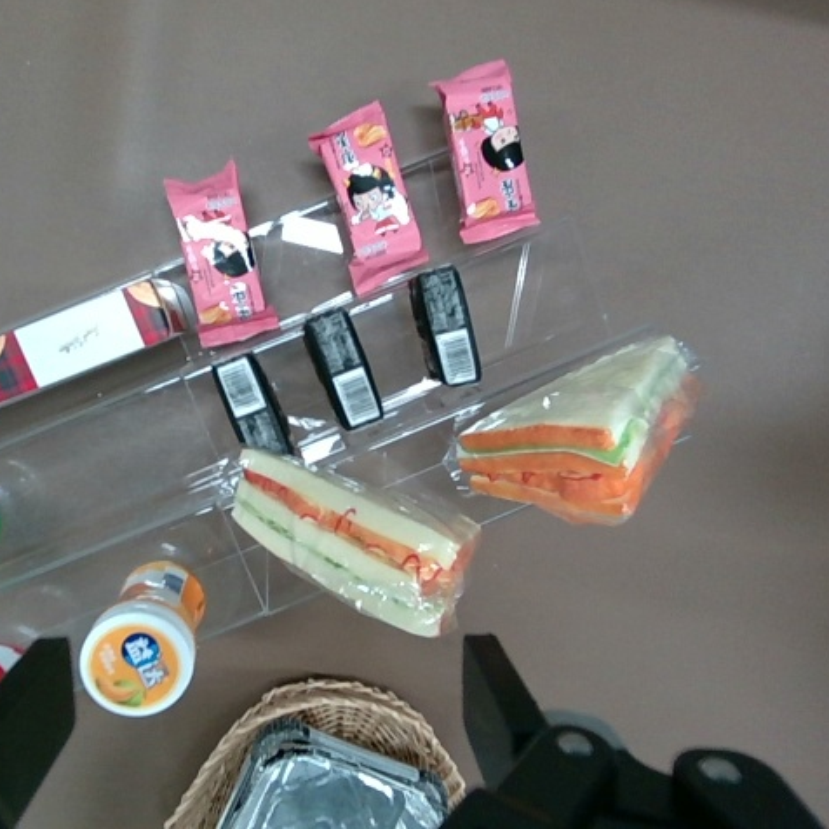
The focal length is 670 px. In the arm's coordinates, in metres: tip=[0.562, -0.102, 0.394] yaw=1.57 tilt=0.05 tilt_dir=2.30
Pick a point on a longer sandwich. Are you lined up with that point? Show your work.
Longer sandwich: pixel (387, 554)
Spot straight below the gripper: (285, 470)
Gap right in the image: about 0.049 m
Gap up in the image: about -0.033 m
Image right, in the arm's axes = (cos(yaw), sin(yaw)) = (cos(1.57), sin(1.57)) = (0.001, 1.000)
Image up, in the arm's axes = (-sin(yaw), cos(yaw)) = (-1.000, 0.001)
Move = gap right * image right + gap up * image up = 0.049 * (0.001, 1.000) + (-0.033) * (-1.000, 0.001) = (0.033, 0.049) m
New position = tip + move = (0.562, -0.102) + (0.033, 0.049) = (0.595, -0.053) m
Distance to move = sqrt(0.033^2 + 0.049^2) = 0.059 m
Lined up (within 0.02 m)? 0.059 >= 0.02, so no
